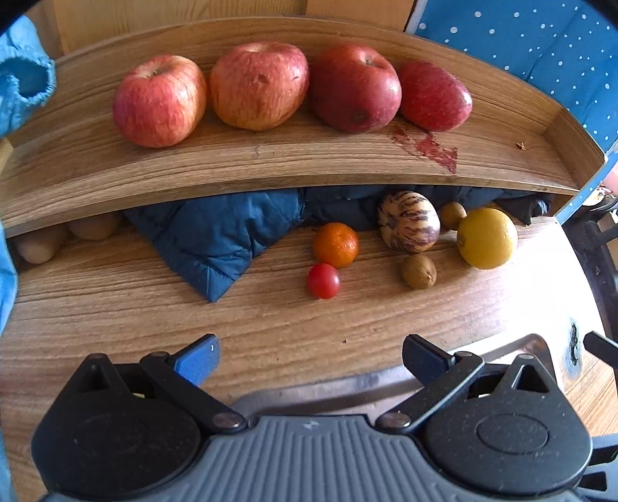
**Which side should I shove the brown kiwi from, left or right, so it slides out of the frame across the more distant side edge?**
Right.

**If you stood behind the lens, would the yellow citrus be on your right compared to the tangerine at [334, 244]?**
Yes.

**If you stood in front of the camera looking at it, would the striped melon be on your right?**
No.

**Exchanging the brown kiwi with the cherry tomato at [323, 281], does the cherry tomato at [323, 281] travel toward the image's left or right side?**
Right.

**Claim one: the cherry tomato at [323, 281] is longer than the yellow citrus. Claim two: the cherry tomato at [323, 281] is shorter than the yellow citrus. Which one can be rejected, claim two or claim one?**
Claim one.

